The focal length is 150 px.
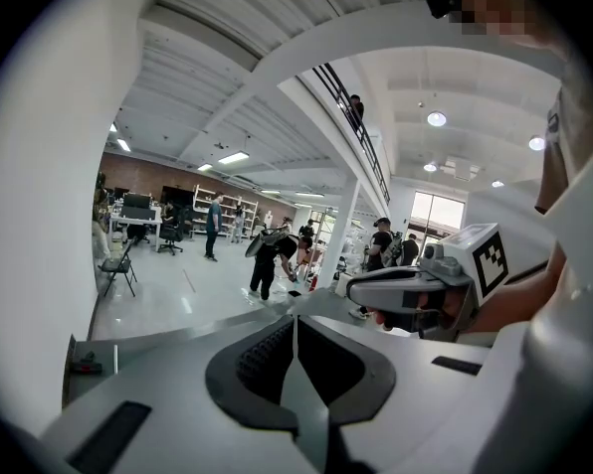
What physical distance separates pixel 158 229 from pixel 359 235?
17.773 ft

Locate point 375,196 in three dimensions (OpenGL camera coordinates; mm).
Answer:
(2364, 1236, -4146)

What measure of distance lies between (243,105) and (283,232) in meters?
1.989

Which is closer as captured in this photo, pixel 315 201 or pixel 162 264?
pixel 162 264

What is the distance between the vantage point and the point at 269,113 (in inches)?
73.75

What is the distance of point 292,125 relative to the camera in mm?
2107

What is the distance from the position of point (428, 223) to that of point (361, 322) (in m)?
6.932

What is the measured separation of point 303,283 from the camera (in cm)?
377.5

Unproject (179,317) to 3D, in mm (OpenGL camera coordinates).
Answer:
(-1490, -1016, -1483)

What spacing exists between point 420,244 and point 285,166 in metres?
7.075

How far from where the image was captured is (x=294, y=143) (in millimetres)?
2664

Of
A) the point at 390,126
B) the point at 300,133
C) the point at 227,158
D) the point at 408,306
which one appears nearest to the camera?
the point at 408,306

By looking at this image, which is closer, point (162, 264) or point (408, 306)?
point (408, 306)

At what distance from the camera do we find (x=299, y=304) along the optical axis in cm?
217.7

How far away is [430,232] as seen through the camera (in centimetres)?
583.8

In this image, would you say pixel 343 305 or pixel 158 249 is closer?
pixel 343 305

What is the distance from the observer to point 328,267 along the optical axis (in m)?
3.150

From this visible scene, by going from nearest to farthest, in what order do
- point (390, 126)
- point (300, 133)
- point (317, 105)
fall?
point (317, 105) < point (300, 133) < point (390, 126)

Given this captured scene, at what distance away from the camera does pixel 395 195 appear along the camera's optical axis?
263.85 inches

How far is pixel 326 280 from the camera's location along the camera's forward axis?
3156 mm

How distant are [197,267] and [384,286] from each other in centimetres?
370.0

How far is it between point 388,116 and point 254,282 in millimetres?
6444

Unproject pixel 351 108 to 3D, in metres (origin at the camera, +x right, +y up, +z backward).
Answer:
(1.123, 2.640, -2.457)
